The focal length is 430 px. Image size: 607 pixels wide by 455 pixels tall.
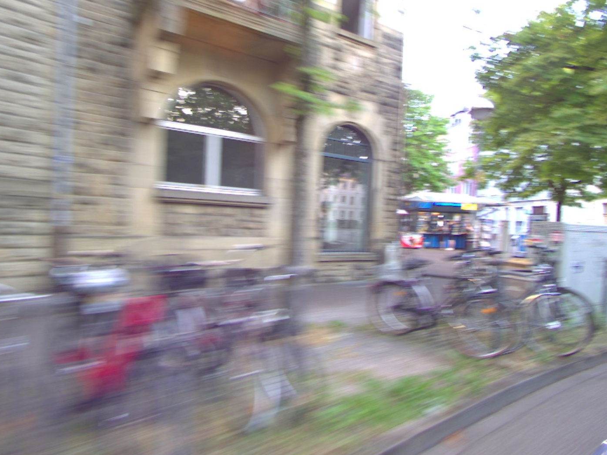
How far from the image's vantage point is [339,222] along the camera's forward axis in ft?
53.6

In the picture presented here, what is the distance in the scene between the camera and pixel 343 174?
1635 cm

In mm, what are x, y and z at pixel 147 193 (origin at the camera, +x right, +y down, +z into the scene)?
(-2612, -544, 7055)

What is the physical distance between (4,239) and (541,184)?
20069 mm

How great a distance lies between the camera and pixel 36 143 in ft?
19.4

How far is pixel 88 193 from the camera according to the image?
6.48 meters

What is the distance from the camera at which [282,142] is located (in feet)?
27.8

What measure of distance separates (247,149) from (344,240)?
5522 millimetres

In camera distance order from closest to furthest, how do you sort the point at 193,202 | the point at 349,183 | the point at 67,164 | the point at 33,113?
the point at 33,113, the point at 67,164, the point at 193,202, the point at 349,183

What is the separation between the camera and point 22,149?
577cm

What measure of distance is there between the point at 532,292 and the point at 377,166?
5.53 metres

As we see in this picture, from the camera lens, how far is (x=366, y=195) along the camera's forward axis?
10591mm

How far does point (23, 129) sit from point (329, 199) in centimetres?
1156

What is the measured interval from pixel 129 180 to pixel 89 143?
31.1 inches

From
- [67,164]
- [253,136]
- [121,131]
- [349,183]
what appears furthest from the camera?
[349,183]

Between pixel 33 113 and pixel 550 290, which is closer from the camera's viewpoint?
pixel 550 290

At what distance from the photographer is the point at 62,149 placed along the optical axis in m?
6.13

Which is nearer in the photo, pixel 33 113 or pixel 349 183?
pixel 33 113

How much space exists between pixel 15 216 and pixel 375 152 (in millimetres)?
7536

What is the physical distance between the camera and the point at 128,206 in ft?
22.5

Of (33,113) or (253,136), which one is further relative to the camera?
(253,136)

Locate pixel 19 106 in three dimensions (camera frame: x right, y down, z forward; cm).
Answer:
(-395, -163, 574)

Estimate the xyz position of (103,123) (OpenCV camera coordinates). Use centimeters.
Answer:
(-316, -159, 660)
